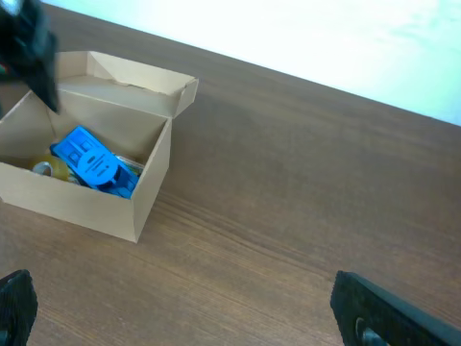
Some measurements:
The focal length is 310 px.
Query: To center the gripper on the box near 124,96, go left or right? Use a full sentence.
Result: The box near 124,96 is positioned to the gripper's left.
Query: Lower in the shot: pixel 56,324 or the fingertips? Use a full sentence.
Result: Pixel 56,324 is lower in the shot.
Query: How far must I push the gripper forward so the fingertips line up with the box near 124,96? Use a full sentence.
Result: To be level with the box near 124,96, the gripper must still advance 14.9 in.
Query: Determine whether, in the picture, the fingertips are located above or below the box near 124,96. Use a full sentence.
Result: The fingertips appear below the box near 124,96 in the picture.
